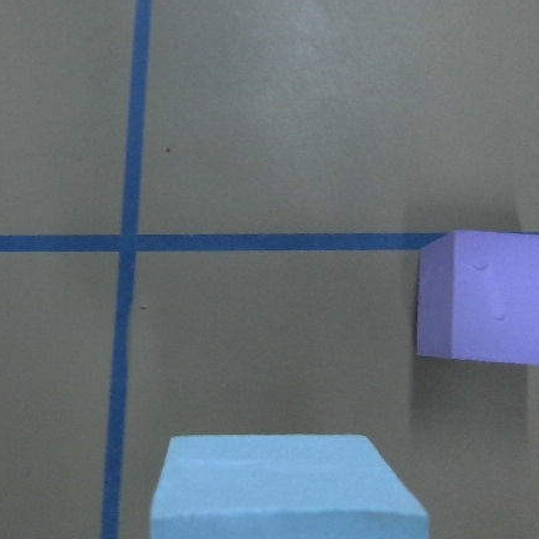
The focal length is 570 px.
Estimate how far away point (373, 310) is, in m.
0.318
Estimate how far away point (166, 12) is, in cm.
35.6
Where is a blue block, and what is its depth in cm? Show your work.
Location: (295, 490)
Opposite edges: (156, 491), (408, 491)
Size in the image = 408 − 156 = 252 px
True size ≈ 6.0 cm
Distance from the camera = focal length × true size / size in the image = 570 × 6.0 / 252 = 13.6 cm
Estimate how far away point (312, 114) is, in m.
0.339
